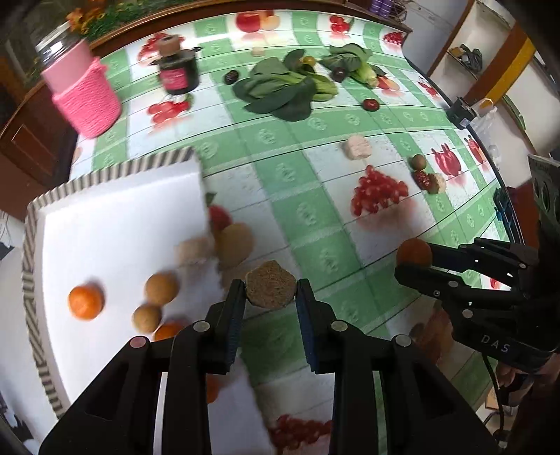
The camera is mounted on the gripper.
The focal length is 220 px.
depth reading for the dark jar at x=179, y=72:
20.8 cm
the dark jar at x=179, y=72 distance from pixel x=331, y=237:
27.7 cm
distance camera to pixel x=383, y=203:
21.3 cm
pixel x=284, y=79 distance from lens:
22.5 cm
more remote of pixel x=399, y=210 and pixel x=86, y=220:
pixel x=399, y=210
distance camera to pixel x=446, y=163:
25.4 cm
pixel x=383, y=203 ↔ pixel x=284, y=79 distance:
19.4 cm
